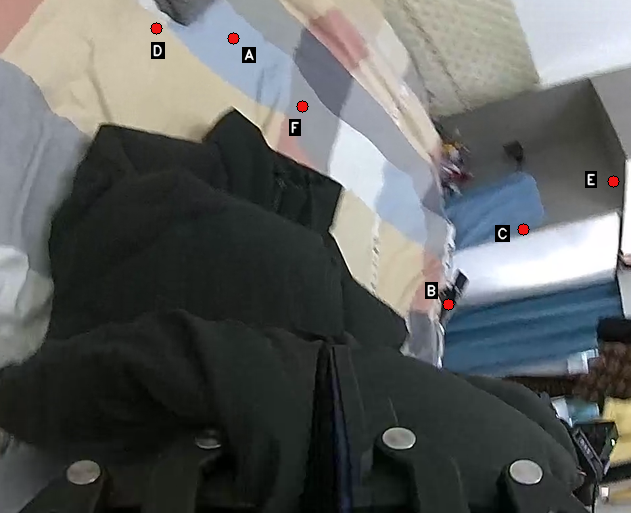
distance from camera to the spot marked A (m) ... 0.61
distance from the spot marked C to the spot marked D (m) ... 1.58
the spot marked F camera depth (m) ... 0.74
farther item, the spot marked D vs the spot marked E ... spot marked E
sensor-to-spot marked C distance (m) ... 1.60
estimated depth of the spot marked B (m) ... 1.58
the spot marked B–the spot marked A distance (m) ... 1.29
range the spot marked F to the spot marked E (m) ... 1.51
